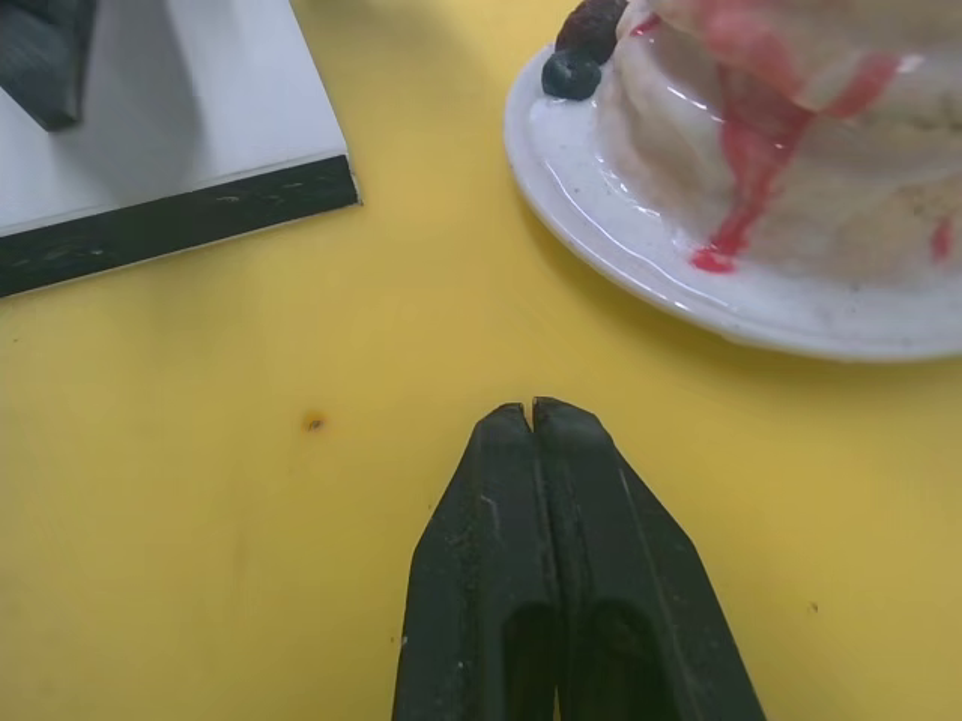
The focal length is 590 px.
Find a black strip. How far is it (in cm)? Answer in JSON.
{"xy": [95, 244], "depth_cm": 11.1}
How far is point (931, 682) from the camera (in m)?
0.081
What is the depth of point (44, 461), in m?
0.093
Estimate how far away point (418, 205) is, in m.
0.127
